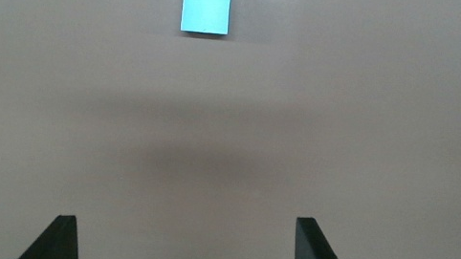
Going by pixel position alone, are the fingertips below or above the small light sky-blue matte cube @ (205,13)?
below
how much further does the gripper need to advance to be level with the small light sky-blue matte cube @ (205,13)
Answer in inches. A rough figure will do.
13 inches
